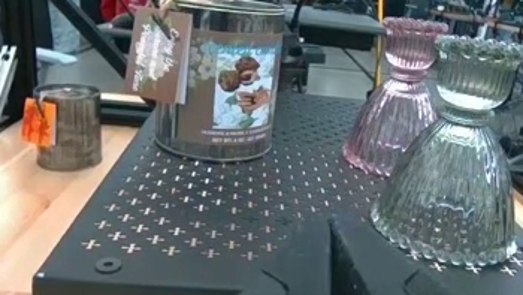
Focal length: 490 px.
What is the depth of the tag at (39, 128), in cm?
58.3
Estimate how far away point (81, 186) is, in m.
0.545
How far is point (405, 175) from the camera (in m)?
0.226
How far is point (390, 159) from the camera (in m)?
0.298
